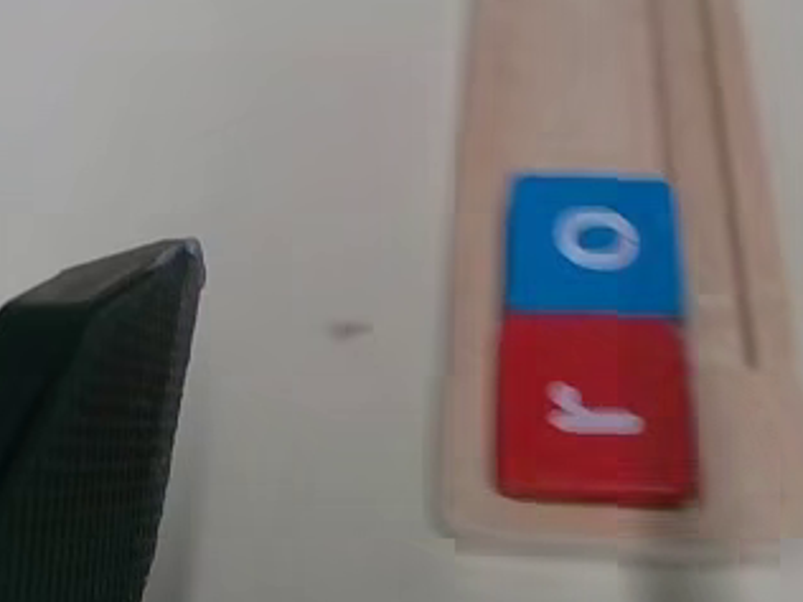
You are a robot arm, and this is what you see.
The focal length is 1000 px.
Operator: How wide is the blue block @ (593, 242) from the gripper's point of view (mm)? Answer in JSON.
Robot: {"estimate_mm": 30}
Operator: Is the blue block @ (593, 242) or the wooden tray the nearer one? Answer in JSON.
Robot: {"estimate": "blue block"}
